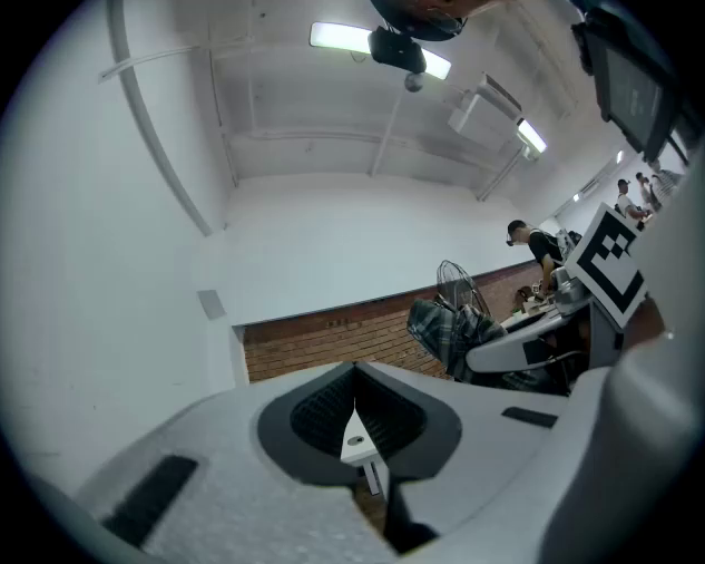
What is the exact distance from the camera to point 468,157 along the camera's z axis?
1.993 meters

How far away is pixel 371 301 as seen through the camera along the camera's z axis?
1.535 m

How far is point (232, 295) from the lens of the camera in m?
1.162

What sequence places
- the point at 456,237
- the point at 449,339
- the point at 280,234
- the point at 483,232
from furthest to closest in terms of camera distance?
1. the point at 483,232
2. the point at 456,237
3. the point at 280,234
4. the point at 449,339

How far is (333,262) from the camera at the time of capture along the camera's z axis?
143.9cm

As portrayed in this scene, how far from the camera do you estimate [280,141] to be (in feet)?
4.613

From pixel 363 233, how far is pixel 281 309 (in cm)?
103.3

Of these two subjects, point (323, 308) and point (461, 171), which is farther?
point (461, 171)

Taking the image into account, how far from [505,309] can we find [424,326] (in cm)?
263.0

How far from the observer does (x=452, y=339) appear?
0.499 ft

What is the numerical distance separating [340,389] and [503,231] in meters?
3.631

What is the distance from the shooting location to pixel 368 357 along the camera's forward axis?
4.391ft

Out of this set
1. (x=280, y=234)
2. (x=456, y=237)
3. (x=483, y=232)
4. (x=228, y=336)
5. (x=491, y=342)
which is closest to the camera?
(x=491, y=342)

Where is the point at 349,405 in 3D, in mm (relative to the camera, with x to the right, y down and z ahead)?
(-2, 80, 95)

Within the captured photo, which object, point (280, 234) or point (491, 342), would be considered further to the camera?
point (280, 234)

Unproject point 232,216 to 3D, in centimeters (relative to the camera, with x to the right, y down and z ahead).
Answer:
(-121.3, -65.8, 142.2)

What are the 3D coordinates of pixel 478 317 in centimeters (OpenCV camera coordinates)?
(12.8, 3.6, 14.6)

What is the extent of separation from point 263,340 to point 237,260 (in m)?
0.713

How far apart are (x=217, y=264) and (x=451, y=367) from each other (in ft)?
4.704

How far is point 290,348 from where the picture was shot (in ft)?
4.111

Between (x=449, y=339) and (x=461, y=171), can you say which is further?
(x=461, y=171)

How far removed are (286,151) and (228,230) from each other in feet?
3.553

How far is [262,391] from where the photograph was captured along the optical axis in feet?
0.221
